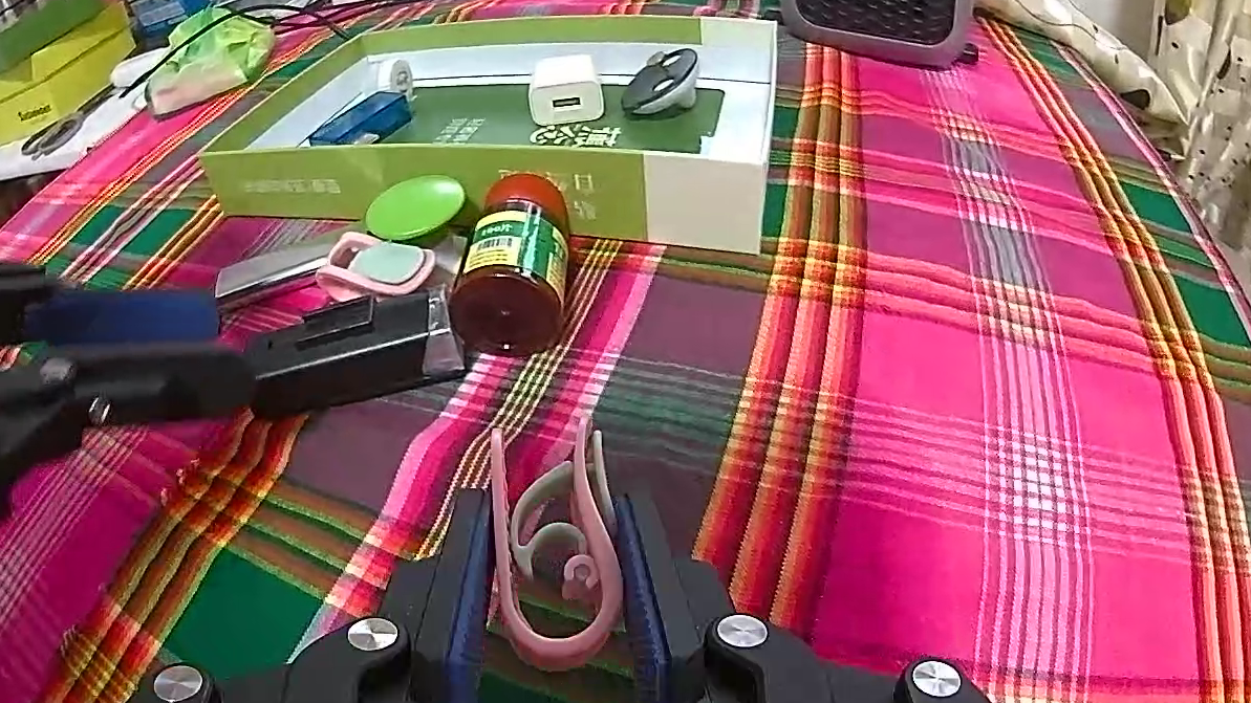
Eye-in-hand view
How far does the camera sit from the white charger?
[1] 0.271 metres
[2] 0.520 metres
1
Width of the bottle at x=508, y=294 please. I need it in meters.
0.029 metres
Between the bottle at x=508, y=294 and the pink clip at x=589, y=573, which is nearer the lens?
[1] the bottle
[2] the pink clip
2
